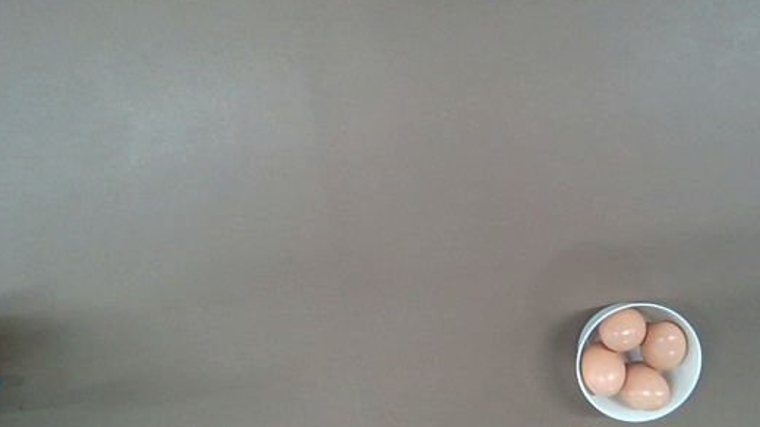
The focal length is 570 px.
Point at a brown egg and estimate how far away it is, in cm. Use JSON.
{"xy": [602, 366], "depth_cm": 53.0}
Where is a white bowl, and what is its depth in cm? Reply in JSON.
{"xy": [684, 376], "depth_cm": 53.9}
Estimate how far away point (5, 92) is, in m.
0.55
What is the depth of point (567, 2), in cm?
52.5
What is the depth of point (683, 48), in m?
0.53
